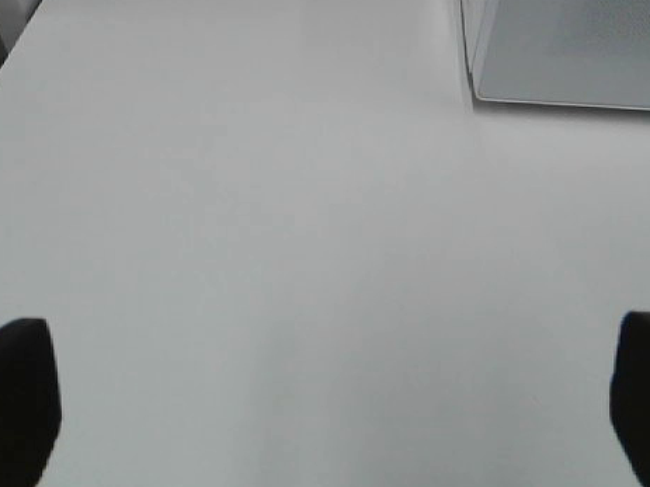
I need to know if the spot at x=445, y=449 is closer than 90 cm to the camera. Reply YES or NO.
YES
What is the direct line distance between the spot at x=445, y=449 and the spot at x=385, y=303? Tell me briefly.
Somewhere around 8.8 cm.
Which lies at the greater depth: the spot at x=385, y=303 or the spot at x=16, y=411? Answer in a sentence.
The spot at x=385, y=303 sits farther back.
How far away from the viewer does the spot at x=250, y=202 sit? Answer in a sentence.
Its depth is about 45.3 cm.
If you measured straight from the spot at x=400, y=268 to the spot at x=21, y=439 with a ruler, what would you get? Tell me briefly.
Around 32.4 cm, point to point.
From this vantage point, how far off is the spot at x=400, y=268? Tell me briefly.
Roughly 42.2 cm from the viewpoint.
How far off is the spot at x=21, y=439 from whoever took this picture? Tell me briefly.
Approximately 11.1 cm.
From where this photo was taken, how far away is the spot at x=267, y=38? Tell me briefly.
About 55.9 cm.
